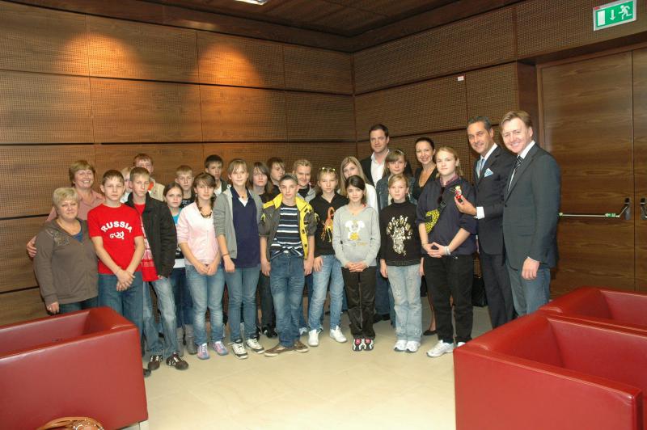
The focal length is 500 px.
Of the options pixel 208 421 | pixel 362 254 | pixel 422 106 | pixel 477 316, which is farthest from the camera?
pixel 422 106

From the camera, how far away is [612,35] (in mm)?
4148

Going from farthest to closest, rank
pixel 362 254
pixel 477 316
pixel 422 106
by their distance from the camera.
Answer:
pixel 422 106 → pixel 477 316 → pixel 362 254

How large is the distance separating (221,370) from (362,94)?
393cm

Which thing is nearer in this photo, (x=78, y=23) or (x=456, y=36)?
(x=78, y=23)

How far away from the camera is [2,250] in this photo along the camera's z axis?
13.2 ft

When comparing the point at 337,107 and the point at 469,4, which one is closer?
the point at 469,4

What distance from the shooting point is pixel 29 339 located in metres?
2.75

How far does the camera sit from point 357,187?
12.7 ft

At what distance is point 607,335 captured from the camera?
6.86ft

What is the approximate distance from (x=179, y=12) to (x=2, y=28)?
1537mm

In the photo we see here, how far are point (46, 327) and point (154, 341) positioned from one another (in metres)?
1.07

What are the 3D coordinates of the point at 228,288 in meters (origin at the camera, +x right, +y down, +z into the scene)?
(-0.75, 0.59, 3.97)

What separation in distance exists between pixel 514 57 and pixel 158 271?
3.74m

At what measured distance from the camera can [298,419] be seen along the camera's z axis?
287 centimetres

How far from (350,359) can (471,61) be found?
3.24m

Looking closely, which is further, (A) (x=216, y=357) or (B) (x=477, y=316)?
(B) (x=477, y=316)

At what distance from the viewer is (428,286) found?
12.7 feet

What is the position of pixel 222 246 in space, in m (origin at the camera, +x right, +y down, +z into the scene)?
(-0.76, 0.24, 3.79)

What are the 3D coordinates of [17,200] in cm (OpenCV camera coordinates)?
(-249, -12, 407)

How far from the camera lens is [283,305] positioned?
3.92m

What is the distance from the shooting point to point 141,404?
2699 millimetres

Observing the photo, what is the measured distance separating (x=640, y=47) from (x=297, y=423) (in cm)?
414
